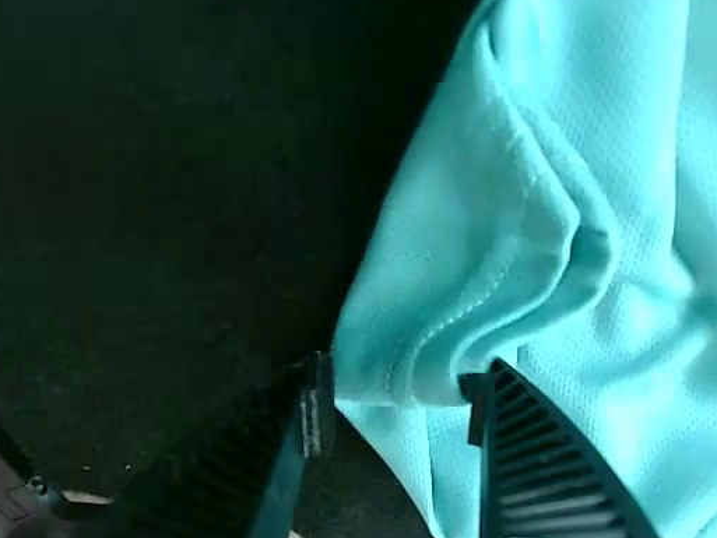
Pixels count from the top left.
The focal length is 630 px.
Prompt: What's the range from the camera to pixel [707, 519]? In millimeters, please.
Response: 166 mm.

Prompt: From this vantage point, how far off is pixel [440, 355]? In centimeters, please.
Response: About 14.0 cm.

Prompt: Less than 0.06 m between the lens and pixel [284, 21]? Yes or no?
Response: No.

